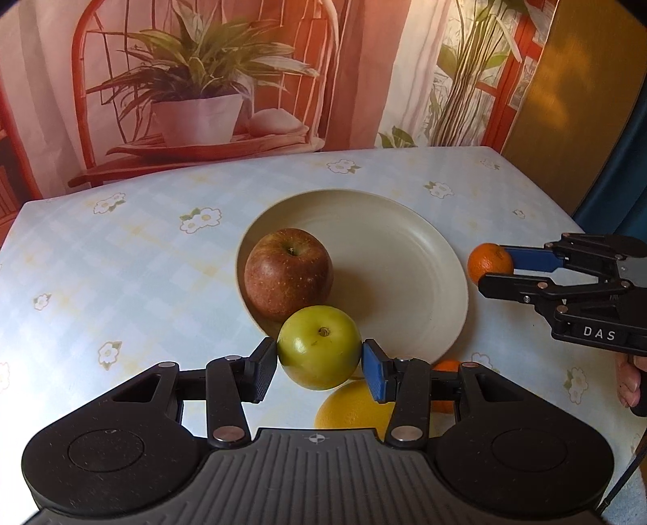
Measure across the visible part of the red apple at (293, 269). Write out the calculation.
True span ≈ 6.0 cm
Edges: (244, 292), (328, 254)
Apparent span = √((328 - 244)² + (292 - 254)²) = 92 px
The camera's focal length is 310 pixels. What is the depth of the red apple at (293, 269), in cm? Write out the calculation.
Distance from the camera = focal length · true span / apparent span = 310 · 6.0 / 92 = 20.2 cm
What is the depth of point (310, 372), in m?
0.130
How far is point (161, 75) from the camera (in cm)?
30.1
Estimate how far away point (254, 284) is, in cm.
18.9
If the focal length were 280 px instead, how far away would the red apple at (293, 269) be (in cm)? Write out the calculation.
Distance from the camera = focal length · true span / apparent span = 280 · 6.0 / 92 = 18.3 cm
